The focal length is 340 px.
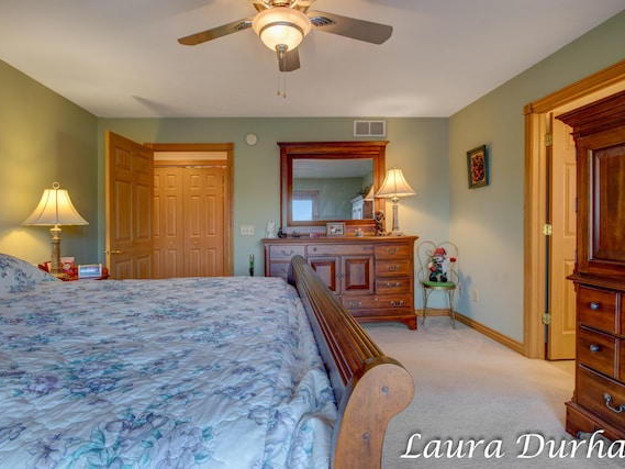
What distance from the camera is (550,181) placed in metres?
2.85

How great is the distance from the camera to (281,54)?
6.00ft

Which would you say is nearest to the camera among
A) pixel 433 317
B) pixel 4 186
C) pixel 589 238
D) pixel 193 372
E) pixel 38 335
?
pixel 193 372

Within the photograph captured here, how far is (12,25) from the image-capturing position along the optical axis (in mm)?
2190

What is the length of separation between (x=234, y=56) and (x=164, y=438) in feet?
8.74

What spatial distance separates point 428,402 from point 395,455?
22.8 inches

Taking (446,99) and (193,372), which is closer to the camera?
(193,372)

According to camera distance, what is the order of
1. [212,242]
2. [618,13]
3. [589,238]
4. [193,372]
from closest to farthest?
1. [193,372]
2. [589,238]
3. [618,13]
4. [212,242]

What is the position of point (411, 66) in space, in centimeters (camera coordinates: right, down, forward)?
(81, -137, 282)

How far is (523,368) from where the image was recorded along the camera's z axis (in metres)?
2.70

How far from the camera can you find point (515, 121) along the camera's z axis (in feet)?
10.1

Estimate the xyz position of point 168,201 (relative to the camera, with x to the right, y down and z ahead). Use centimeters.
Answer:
(-225, -51, 534)

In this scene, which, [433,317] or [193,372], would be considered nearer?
[193,372]

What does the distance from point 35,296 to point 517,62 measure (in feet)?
12.1

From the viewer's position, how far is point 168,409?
0.69 metres

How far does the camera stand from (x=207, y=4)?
2012 millimetres

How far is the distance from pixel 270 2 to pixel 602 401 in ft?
8.50

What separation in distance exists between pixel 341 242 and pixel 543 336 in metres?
1.95

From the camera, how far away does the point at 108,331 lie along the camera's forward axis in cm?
118

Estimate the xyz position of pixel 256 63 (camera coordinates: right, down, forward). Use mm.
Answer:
(-448, -1364, 2731)

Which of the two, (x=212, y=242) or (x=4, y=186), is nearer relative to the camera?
(x=4, y=186)

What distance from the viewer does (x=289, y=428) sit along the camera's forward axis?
2.19 feet

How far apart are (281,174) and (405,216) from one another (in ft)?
5.17
